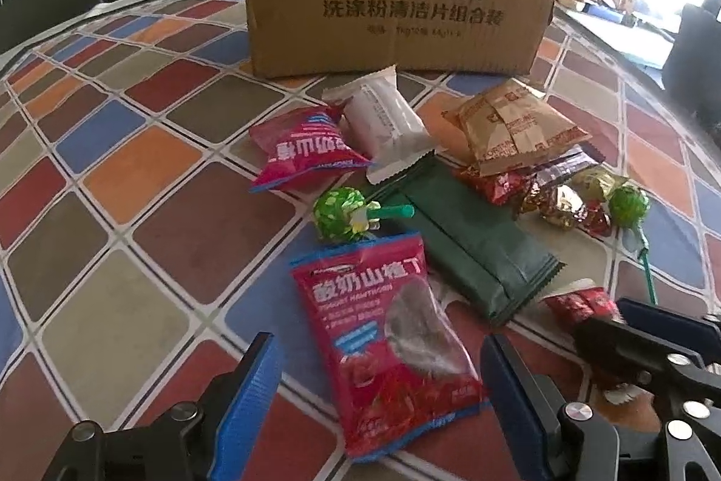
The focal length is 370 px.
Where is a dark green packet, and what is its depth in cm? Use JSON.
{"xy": [475, 242], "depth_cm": 16.3}
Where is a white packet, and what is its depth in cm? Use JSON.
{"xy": [391, 132], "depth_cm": 18.5}
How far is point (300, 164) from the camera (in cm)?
16.3
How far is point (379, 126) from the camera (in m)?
0.18
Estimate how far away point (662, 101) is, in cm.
32.1
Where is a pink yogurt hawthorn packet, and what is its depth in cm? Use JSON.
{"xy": [401, 370], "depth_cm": 12.0}
